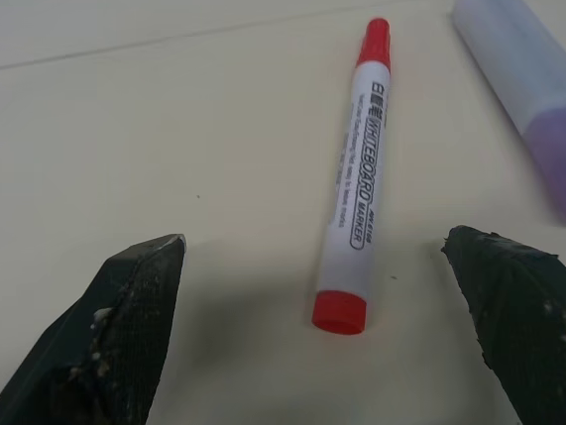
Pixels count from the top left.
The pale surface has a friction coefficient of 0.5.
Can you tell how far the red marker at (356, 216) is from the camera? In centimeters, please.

11.2

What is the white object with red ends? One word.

Marker

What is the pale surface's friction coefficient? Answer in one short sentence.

The pale surface's friction coefficient is 0.5.

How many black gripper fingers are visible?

Two fingers.

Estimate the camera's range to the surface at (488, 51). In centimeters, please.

14.8

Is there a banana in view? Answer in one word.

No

